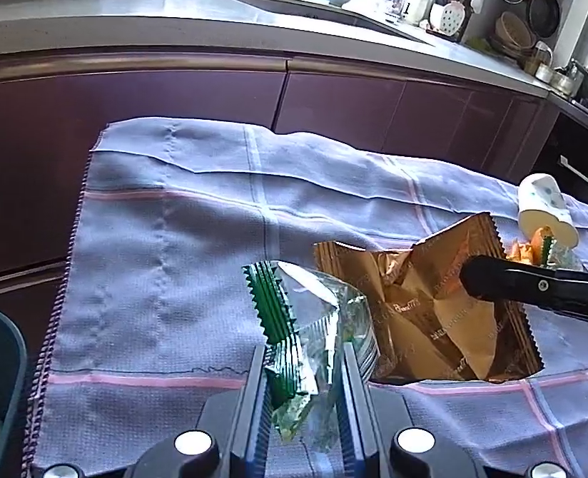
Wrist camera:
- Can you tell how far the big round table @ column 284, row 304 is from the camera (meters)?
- I don't see any big round table in this image.
- Give a pixel on the cloth-covered table, and its distance along the optical axis in meters.
- column 169, row 242, 0.274 m
- Need to know if the spot at column 118, row 363 is further from the camera than the green wrapper.
- yes
- distance camera the spot at column 157, row 458
In meters, please.
- ~0.071 m
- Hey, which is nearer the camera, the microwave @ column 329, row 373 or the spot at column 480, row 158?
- I'd need a view that shows the microwave, and this one doesn't.
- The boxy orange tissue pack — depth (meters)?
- I can't spot any boxy orange tissue pack.
- Report the point-to-point distance between the spot at column 467, row 46 and the spot at column 188, row 292. In meters, please.
- ~1.974 m
